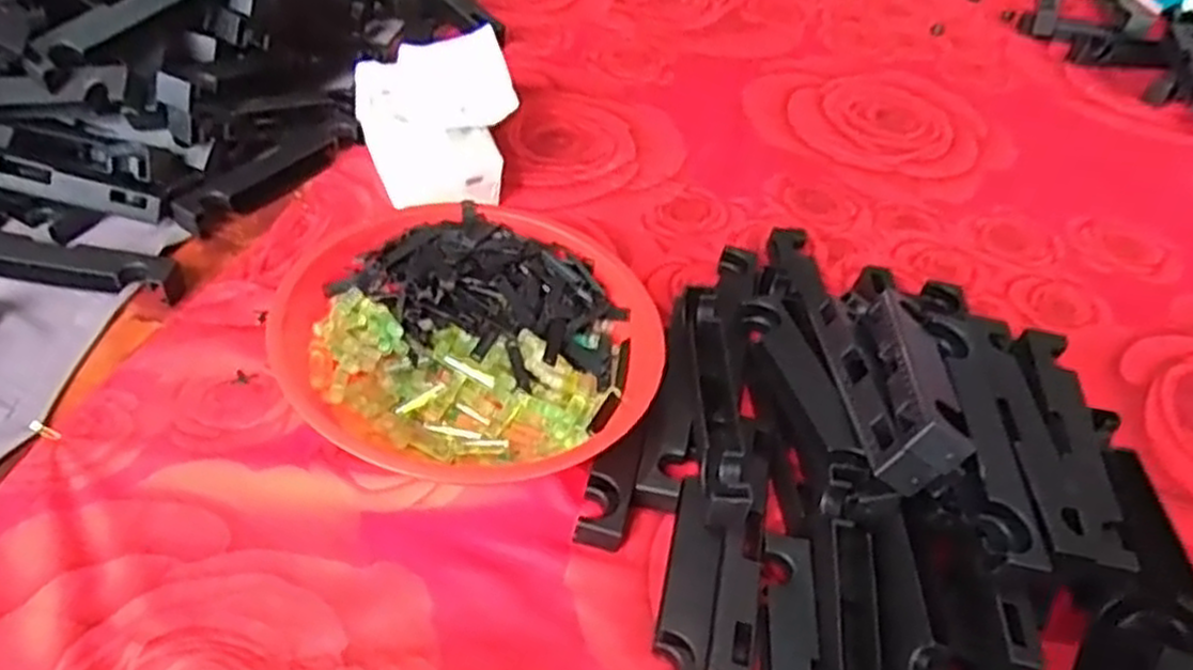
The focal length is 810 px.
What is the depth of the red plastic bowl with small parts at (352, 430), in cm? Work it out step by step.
Endpoints: (266, 348), (667, 351)
Real size ≈ 27.9 cm
Size in pixels = √((667 − 266)² + (351 − 348)²) = 401 px
Depth = focal length × real size / size in pixels = 810 × 27.9 / 401 = 56.4 cm
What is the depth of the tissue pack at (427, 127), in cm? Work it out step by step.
Endpoints: (485, 23), (485, 205)
Real size ≈ 16.2 cm
Size in pixels = 205 − 23 = 182 px
Depth = focal length × real size / size in pixels = 810 × 16.2 / 182 = 72.1 cm
